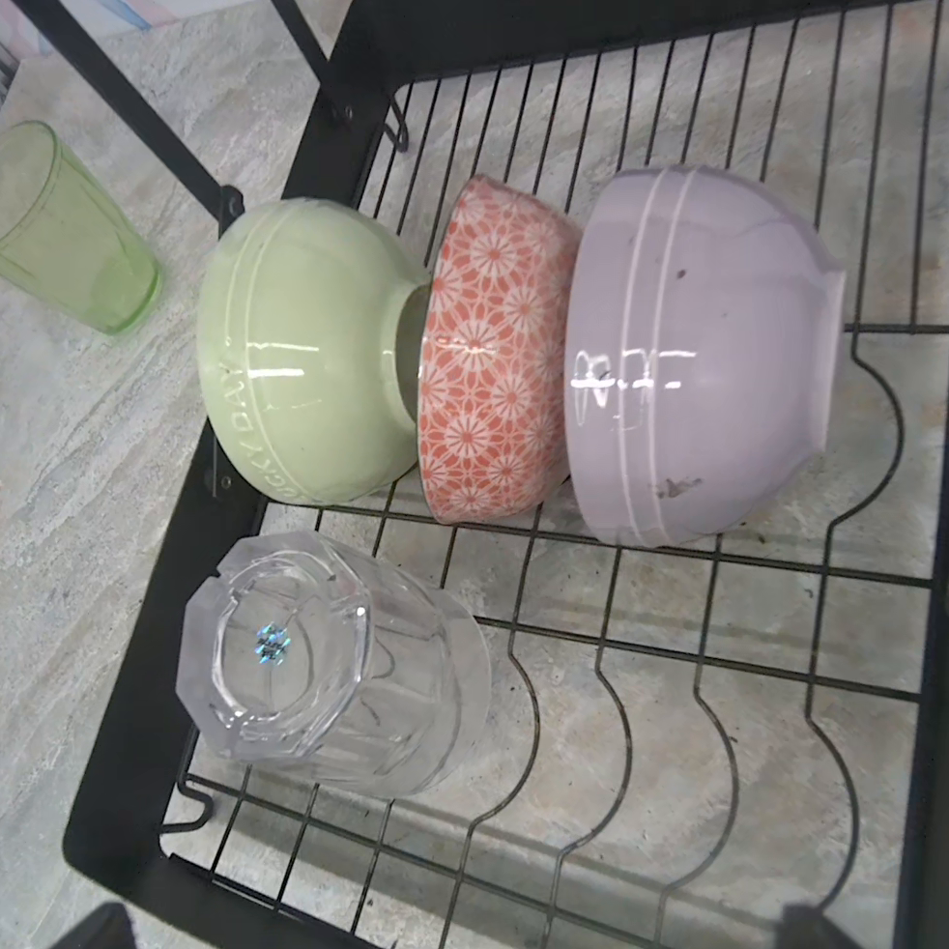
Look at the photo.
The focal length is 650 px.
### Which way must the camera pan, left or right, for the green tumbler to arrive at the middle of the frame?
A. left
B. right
A. left

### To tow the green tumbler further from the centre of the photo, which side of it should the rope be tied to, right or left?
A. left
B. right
A. left

